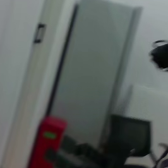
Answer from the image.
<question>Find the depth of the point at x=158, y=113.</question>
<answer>Roughly 2.87 m.</answer>
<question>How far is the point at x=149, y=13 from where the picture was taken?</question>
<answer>I'd say 3.07 m.</answer>
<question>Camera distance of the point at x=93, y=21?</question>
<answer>Maybe 2.70 m.</answer>
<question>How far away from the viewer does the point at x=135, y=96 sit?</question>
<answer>Roughly 2.86 m.</answer>
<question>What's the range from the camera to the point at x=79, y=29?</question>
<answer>Roughly 2.69 m.</answer>
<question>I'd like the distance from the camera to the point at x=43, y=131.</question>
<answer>Maybe 2.46 m.</answer>
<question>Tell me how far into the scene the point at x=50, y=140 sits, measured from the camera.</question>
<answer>About 2.47 m from the camera.</answer>
